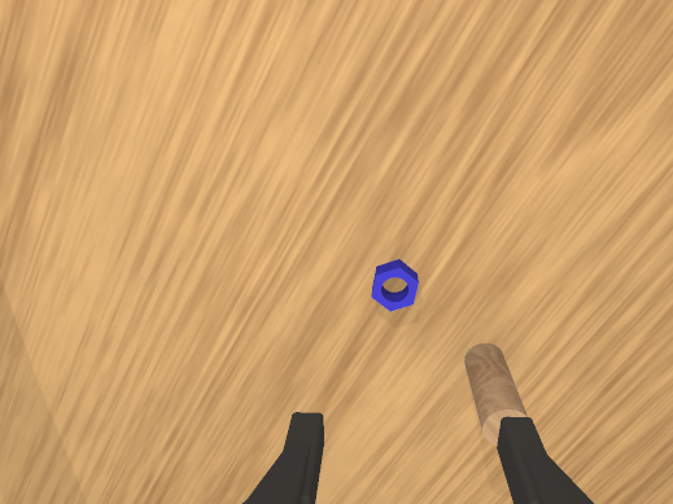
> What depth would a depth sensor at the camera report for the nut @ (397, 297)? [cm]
Approximately 29.5 centimeters.
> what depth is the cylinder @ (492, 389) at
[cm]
Approximately 26.6 centimeters.
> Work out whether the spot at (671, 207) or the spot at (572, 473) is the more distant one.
The spot at (572, 473).
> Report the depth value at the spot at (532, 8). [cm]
Approximately 23.9 centimeters.
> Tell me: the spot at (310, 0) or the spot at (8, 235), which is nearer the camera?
The spot at (310, 0).
